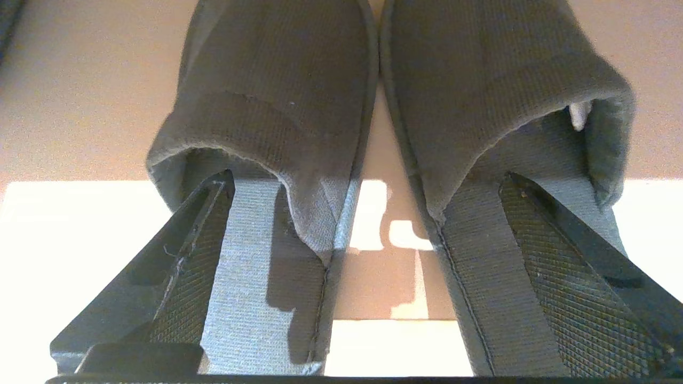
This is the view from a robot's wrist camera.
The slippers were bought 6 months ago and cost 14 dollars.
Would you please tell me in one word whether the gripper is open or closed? Open
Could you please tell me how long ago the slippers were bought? The slippers were bought 6 months ago.
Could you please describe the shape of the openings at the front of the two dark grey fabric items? Curved, arch-like openings
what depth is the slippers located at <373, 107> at 7.0 in.
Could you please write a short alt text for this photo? A pair of dark grey slippers lies side by side between the fingers of a gripper.
